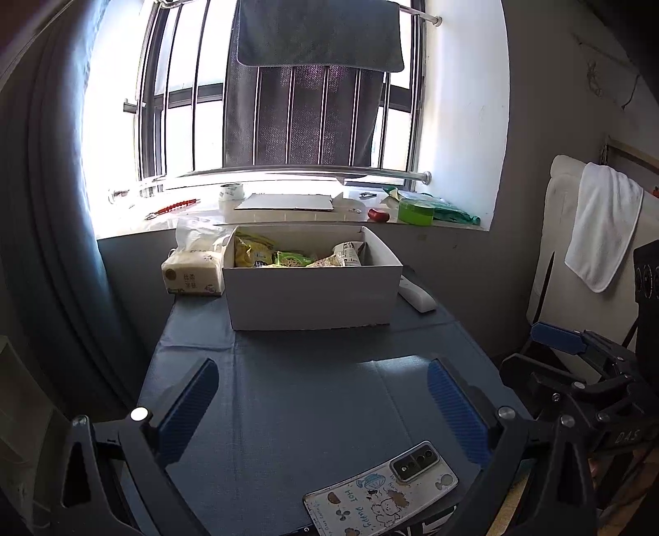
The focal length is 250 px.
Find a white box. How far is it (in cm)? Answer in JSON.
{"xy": [351, 296], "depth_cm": 40.0}
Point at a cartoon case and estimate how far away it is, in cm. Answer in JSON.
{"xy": [385, 494], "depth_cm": 18.6}
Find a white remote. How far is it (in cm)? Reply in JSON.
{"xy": [412, 292], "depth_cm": 50.4}
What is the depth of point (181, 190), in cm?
89.8
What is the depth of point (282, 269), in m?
0.36
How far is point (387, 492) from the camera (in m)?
0.19
